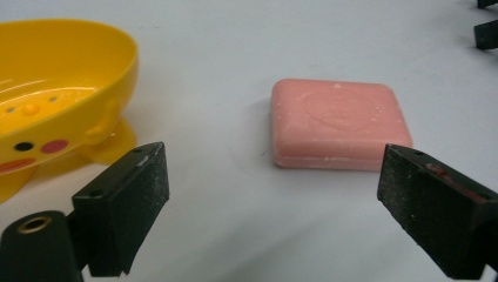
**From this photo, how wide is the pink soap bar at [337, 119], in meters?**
The pink soap bar at [337, 119] has a width of 0.05 meters.

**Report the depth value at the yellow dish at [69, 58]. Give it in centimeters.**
In this image, the depth of the yellow dish at [69, 58] is roughly 14 centimeters.

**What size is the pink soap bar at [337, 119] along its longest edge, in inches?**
Along its longest axis, the pink soap bar at [337, 119] measures 3 inches.

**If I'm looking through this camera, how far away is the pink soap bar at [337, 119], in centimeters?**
Measured from the camera, the pink soap bar at [337, 119] is 14 centimeters away.

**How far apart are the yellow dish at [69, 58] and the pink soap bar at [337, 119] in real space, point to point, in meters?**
The yellow dish at [69, 58] and the pink soap bar at [337, 119] are 0.15 meters apart.

